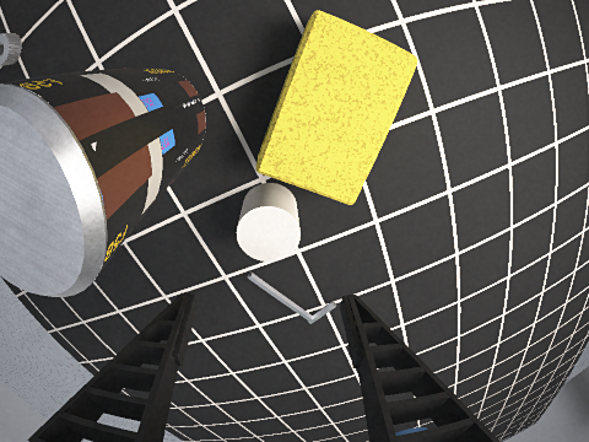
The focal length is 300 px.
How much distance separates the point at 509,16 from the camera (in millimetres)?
134

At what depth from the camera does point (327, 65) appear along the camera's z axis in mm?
125

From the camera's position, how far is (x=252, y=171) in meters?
0.179

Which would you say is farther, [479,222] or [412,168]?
[479,222]

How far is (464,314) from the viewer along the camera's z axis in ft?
0.833

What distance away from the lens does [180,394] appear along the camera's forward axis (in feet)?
0.984

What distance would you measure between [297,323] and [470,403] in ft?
1.202

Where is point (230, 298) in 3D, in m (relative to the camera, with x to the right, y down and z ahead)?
(-0.050, 0.061, 0.226)

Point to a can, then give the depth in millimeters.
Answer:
[68, 168], 51 millimeters

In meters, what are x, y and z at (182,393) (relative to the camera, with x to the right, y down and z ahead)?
(-0.128, 0.204, 0.298)

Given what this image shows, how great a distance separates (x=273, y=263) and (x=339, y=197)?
0.080 metres

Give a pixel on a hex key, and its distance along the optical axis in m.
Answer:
(290,302), 0.225 m

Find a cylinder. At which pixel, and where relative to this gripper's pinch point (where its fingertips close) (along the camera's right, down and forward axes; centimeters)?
[269, 222], offset (-0.3, -3.3, 3.5)

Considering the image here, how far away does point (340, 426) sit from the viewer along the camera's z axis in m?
0.352

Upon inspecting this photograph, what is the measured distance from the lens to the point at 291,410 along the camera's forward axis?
320mm

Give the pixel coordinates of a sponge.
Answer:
[335,108]

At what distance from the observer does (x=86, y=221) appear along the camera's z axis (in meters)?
0.057

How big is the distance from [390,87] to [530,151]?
0.145m

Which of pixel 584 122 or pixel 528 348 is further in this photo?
pixel 528 348

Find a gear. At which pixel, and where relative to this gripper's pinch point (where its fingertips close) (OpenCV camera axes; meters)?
[10,49], offset (-0.173, -0.150, -0.011)

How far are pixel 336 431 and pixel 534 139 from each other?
1.389 ft

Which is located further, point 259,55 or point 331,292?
point 331,292
